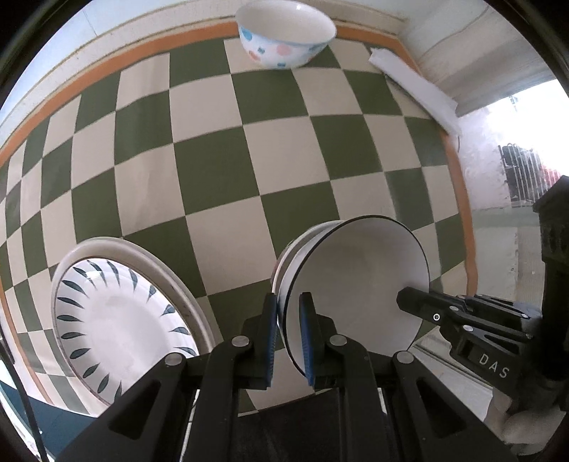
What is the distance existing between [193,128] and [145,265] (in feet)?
0.47

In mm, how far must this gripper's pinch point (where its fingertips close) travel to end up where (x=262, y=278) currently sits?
84

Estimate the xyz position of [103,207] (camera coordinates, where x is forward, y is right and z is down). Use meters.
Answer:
(0.171, -0.201, -0.038)

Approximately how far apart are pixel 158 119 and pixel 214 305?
0.21 metres

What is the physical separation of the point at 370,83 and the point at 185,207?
29.3cm

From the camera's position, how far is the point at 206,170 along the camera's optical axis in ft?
0.64

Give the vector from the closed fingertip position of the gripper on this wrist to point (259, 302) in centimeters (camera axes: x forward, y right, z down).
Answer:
(8.1, -2.9, 2.6)

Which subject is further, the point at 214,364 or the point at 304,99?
the point at 304,99

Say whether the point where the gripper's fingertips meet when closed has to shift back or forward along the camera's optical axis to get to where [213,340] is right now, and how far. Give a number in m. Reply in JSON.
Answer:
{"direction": "forward", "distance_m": 0.034}

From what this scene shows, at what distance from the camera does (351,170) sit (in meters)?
0.23

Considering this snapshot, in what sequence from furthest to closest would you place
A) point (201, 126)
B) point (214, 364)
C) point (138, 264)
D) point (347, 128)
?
point (347, 128)
point (201, 126)
point (138, 264)
point (214, 364)

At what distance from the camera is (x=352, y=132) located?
0.745 ft

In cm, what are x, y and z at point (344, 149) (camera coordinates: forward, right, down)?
(22.5, 6.3, -10.5)

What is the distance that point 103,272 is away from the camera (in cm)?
14.3

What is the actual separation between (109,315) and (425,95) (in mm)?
525

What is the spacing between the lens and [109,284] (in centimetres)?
15.1

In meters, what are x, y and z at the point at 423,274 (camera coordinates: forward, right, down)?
(0.144, 0.104, 0.024)

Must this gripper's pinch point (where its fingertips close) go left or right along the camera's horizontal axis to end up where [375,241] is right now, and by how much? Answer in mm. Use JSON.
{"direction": "right", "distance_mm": 63}

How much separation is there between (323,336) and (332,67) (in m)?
0.31

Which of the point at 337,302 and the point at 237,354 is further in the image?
the point at 337,302

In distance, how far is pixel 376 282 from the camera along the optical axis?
0.16 m

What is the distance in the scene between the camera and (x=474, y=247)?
29.9 cm

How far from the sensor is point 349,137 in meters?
0.23

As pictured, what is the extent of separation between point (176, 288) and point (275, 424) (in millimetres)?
221

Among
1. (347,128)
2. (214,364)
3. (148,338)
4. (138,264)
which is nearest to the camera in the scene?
(214,364)

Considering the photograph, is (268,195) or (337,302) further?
(268,195)

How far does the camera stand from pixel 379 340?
149mm
